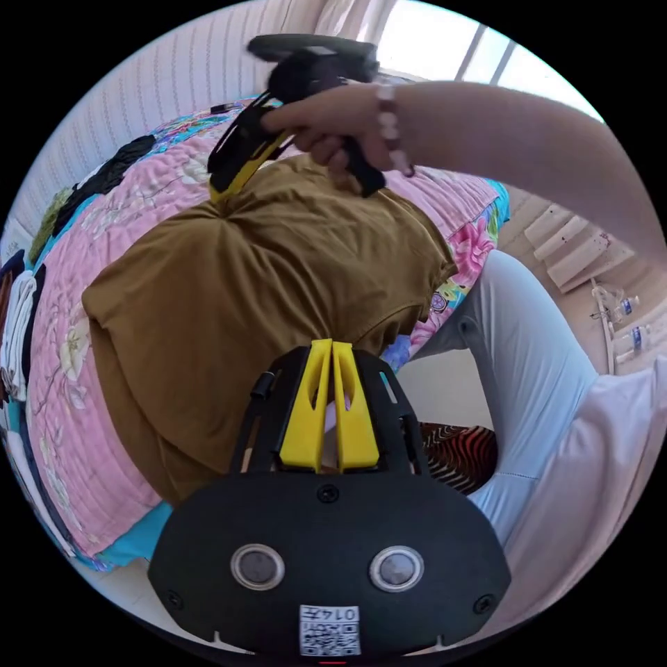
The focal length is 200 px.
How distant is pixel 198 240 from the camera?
0.168 metres

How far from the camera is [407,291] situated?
215 millimetres

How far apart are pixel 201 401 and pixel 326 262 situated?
0.168 meters

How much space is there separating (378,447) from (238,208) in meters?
0.282

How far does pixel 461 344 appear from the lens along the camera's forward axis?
15.93 inches

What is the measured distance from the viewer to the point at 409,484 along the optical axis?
47 millimetres

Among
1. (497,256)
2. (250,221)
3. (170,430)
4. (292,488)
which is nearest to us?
(292,488)

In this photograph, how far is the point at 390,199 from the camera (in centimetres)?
23.0

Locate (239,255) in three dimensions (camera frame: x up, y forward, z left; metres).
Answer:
(0.085, 0.170, 0.096)

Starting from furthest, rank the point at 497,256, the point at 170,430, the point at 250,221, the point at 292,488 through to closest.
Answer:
the point at 497,256 → the point at 250,221 → the point at 170,430 → the point at 292,488

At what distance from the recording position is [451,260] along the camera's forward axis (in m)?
0.261

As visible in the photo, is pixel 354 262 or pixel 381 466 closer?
pixel 381 466

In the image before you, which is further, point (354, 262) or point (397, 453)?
point (354, 262)

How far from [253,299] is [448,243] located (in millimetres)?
309

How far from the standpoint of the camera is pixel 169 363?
0.430 feet

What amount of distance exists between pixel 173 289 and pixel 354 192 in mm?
253

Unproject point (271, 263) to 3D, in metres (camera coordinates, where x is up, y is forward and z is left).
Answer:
(0.074, 0.175, 0.062)

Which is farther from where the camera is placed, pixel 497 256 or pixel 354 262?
pixel 497 256

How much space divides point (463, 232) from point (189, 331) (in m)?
0.432

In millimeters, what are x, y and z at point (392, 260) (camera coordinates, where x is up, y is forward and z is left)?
(92, 208, -65)

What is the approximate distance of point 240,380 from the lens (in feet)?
0.475

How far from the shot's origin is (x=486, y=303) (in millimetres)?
270

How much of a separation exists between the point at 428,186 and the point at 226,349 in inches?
16.82
